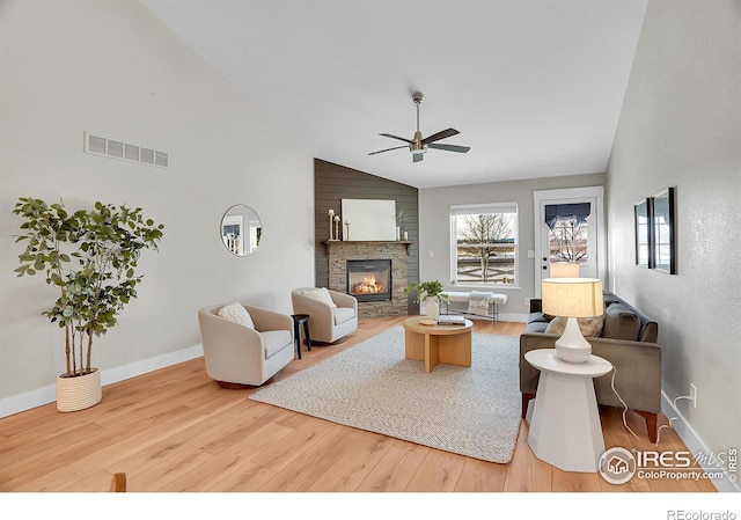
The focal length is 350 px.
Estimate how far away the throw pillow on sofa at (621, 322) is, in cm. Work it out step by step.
Opposite edges: (603, 323), (640, 323)
True size ≈ 26.2 cm
Size in the image = 640 - 603 = 37 px
Distance = focal length × true size / size in the image = 350 × 26.2 / 37 = 247.8 cm
